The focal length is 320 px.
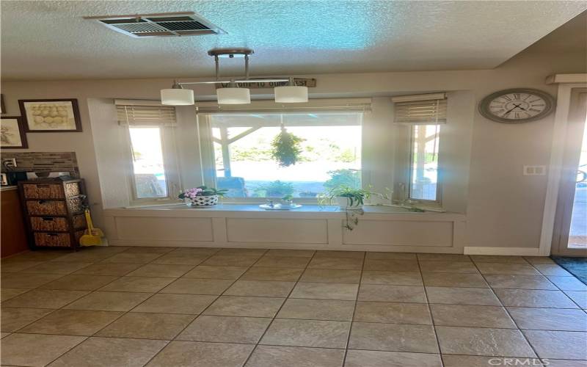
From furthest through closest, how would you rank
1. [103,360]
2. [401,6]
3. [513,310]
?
1. [513,310]
2. [103,360]
3. [401,6]

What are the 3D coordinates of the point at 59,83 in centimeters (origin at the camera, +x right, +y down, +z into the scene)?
(-280, -120, 382)

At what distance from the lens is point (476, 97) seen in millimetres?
3334

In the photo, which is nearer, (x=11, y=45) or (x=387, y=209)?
(x=11, y=45)

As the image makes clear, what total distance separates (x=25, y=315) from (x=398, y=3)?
3.47 metres

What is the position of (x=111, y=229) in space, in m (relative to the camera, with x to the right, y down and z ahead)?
(-2.39, 0.60, 4.19)

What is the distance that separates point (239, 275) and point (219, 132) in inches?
78.4

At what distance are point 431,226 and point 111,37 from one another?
11.4 feet

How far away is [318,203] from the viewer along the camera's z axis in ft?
13.6

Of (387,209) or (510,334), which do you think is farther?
(387,209)

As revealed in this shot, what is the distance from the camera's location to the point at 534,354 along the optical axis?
76.3 inches

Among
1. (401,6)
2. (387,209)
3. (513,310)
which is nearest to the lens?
(401,6)

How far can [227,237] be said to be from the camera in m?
4.04

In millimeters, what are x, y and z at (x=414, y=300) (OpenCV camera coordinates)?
(994, 958, 2609)

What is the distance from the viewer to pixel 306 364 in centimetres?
191

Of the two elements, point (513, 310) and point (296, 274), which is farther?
point (296, 274)

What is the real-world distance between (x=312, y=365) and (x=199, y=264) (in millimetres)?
2012

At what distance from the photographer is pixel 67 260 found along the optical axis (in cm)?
376

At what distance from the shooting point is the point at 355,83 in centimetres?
351

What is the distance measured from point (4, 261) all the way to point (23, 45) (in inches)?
110

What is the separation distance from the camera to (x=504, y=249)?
3.51 metres

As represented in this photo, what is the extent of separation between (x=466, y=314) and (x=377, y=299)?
65 cm

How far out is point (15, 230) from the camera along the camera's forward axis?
3953 millimetres
